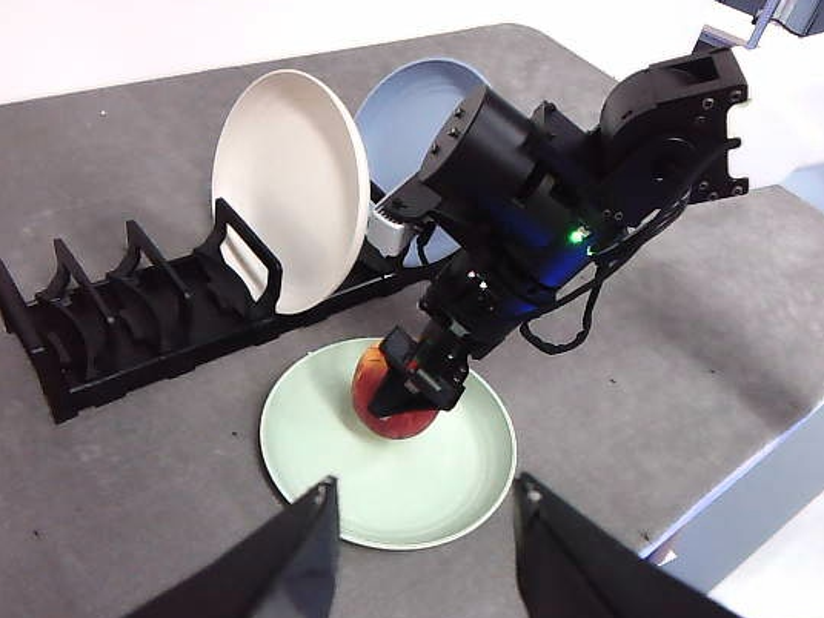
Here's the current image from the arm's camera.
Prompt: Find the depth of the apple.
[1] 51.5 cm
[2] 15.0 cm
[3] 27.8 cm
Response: 1

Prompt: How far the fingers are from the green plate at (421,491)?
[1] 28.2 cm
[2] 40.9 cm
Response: 2

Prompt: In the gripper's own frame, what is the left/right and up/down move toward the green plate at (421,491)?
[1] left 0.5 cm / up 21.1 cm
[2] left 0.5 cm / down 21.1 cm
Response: 2

